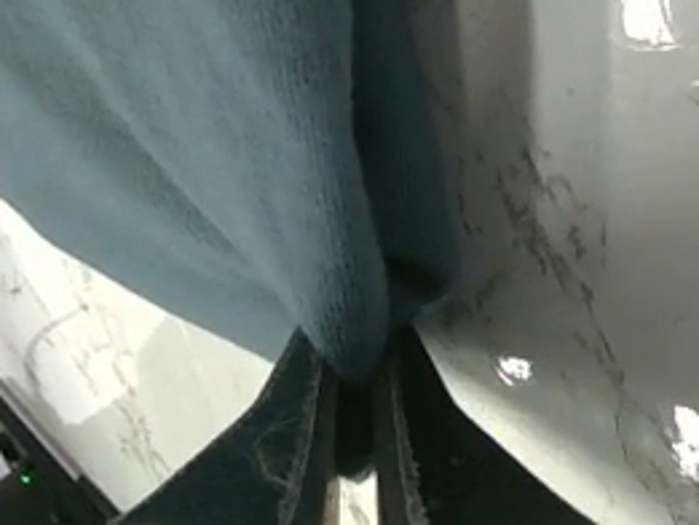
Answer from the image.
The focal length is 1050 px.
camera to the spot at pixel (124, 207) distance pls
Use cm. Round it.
19 cm

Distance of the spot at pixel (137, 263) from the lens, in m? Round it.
0.20 m

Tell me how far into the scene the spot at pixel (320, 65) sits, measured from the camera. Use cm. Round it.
11 cm

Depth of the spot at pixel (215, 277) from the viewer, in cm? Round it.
18 cm

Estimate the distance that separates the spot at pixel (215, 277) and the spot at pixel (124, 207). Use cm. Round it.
2 cm

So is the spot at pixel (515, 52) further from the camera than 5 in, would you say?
nope

